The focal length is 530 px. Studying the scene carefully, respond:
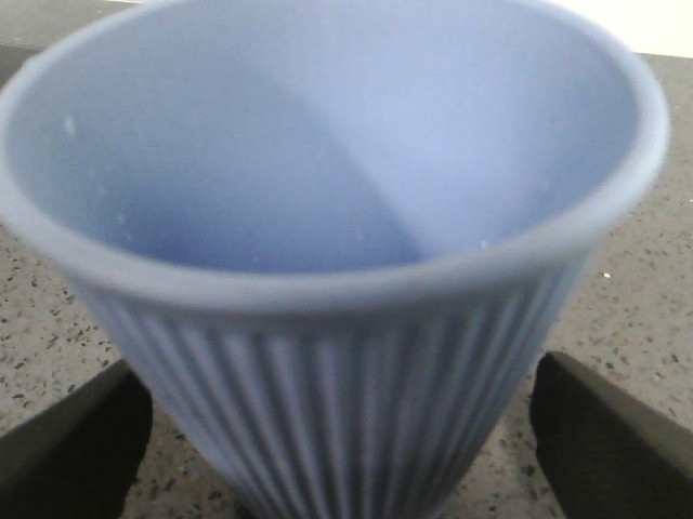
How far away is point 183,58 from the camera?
9.4 centimetres

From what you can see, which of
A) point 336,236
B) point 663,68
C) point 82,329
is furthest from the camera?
point 663,68

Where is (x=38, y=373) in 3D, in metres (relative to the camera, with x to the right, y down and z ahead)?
(-0.096, 0.039, 0.165)

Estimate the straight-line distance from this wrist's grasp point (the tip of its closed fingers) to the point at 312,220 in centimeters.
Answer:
4.1

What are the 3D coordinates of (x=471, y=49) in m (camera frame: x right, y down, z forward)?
(0.022, -0.036, 0.095)

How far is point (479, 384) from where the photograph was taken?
0.225 feet

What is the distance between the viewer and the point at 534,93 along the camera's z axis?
3.43 inches

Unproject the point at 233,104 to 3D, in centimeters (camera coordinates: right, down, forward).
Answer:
(-2.3, -2.8, 10.4)

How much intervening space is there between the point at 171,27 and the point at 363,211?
2.26 inches

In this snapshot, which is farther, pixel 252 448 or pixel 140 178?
pixel 140 178

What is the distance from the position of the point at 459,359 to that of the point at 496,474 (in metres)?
0.094

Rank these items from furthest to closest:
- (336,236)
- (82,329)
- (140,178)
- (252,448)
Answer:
(82,329)
(336,236)
(140,178)
(252,448)

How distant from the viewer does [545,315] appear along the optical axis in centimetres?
6.4

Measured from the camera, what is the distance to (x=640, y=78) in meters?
0.067

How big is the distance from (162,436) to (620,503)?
0.114 meters

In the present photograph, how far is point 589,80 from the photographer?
0.075 metres

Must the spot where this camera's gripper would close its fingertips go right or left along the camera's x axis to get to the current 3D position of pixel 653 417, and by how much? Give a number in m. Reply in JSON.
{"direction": "right", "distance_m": 0.049}

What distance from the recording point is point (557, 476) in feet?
0.357

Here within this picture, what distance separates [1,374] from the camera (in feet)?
0.542

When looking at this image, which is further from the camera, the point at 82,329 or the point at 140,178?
the point at 82,329

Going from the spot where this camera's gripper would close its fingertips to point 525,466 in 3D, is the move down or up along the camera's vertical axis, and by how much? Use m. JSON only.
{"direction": "down", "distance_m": 0.025}

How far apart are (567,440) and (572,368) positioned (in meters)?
0.014

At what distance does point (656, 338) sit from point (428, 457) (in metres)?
0.122

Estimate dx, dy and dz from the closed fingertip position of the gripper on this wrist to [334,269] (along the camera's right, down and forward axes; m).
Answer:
(-0.005, -0.026, 0.020)

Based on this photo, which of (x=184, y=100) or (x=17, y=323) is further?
(x=17, y=323)

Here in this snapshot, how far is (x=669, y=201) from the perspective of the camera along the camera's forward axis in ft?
0.726

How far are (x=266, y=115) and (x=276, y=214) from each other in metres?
0.024
